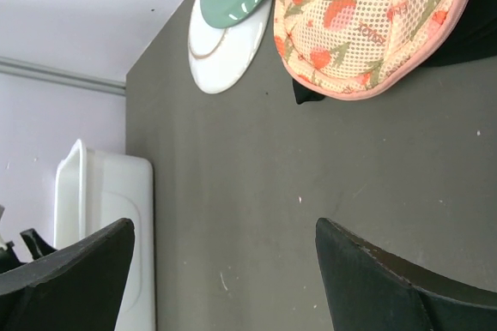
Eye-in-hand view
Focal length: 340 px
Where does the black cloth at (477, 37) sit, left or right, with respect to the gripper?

right

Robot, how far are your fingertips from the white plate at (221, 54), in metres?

0.371

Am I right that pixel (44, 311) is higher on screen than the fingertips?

no

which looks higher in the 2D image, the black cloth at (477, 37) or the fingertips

the black cloth at (477, 37)

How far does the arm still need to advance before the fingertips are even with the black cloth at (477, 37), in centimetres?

12.6

